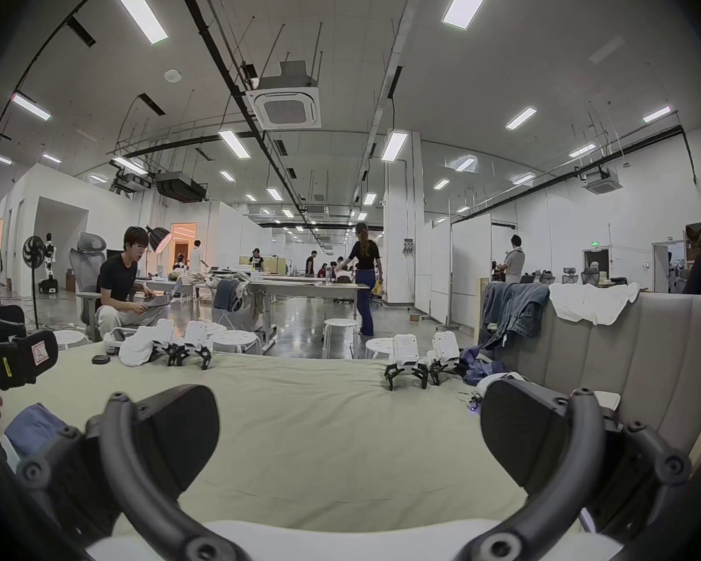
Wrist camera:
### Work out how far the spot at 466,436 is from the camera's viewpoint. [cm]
Around 47 centimeters.

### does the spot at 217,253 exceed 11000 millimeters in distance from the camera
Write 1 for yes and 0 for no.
0

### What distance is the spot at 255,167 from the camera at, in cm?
About 676 centimeters.

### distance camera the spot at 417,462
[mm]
Estimated at 401 millimeters.

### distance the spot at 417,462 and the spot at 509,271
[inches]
Looks like 179 inches.

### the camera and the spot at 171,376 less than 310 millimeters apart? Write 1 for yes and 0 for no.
0

